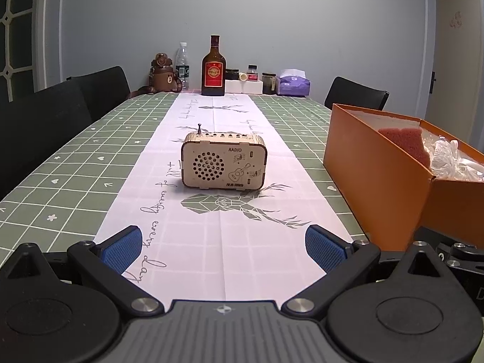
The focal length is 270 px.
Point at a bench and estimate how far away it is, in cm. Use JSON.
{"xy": [27, 131], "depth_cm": 42.1}
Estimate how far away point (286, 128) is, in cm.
68.8
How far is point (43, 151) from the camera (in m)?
0.459
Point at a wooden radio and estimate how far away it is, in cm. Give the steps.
Pixel: (224, 160)
Opposite edges: (181, 153), (266, 163)
Size in the image = √((266 − 181)² + (163 − 153)²) = 86 px
True size ≈ 11.7 cm
Depth = focal length × true size ÷ size in the image = 270 × 11.7 ÷ 86 = 36.7 cm
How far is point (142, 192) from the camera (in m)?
0.366
